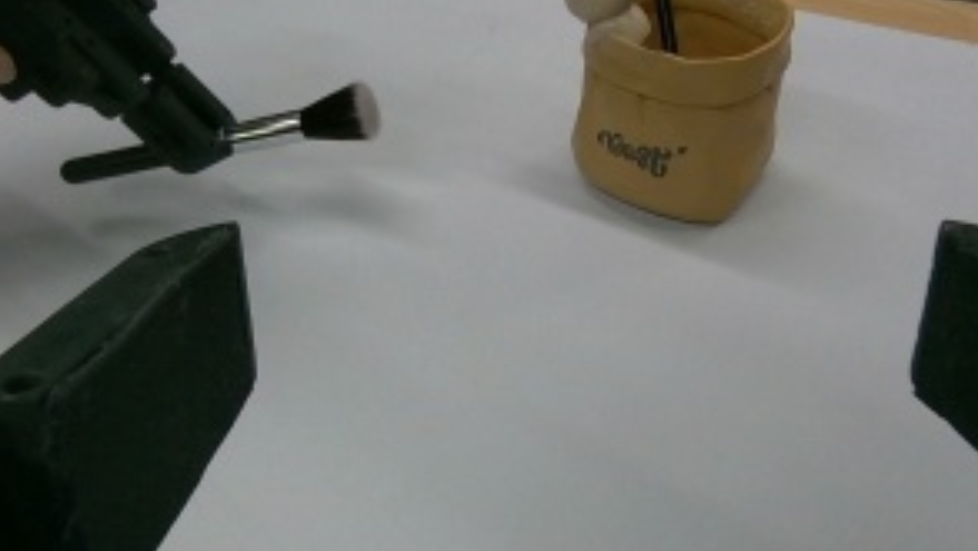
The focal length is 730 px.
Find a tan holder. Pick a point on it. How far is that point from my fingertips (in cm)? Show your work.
Where the fingertips would meet: pixel (573, 245), depth ≈ 11.2 cm
Tan holder: pixel (675, 105), depth ≈ 26.1 cm
Ahead = object depth − fingertip depth = 26.1 − 11.2 = 14.9 cm
Right of the fingertips ≈ 4.9 cm
Down from the fingertips ≈ -4.2 cm
Distance = √(ahead² + right² + down²) = √(14.9² + 4.9² + (-4.2)²) = 16.2 cm
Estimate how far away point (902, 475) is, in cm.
20.7
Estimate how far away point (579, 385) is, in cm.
24.2
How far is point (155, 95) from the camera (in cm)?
29.2
